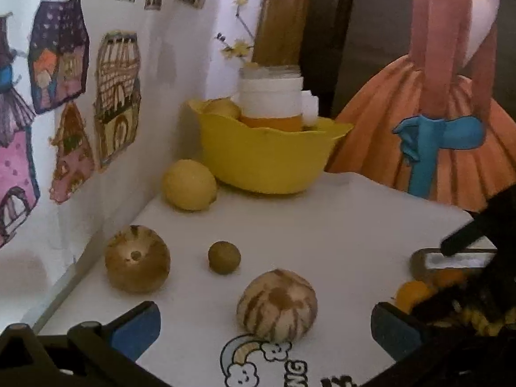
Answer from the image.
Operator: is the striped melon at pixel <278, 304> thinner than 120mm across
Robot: yes
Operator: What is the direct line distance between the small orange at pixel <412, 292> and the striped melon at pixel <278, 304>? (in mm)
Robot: 121
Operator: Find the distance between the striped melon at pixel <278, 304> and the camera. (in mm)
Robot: 199
